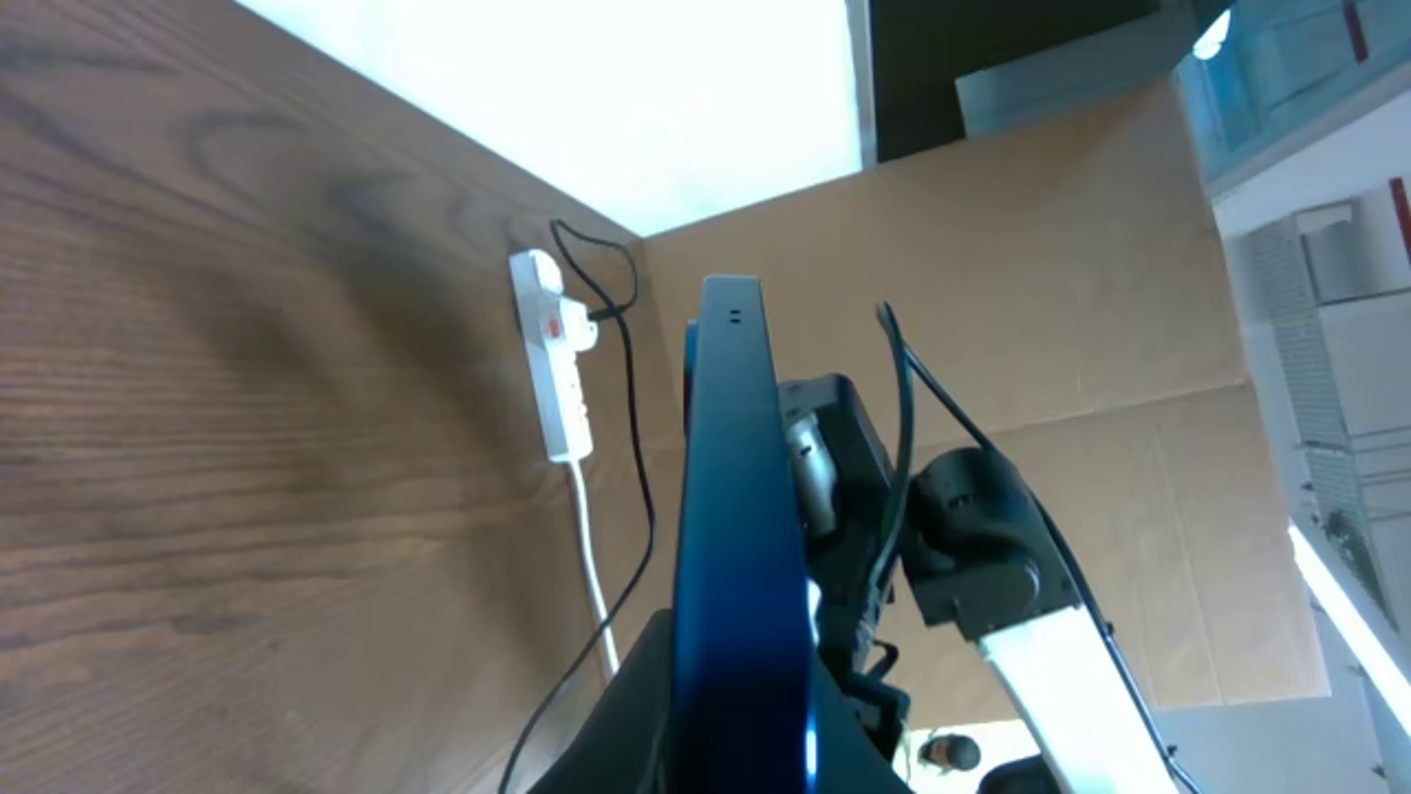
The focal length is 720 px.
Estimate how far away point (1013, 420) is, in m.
0.96
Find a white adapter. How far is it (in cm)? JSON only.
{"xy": [561, 331], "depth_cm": 67.6}
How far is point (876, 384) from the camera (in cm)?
100.2
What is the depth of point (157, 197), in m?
0.35
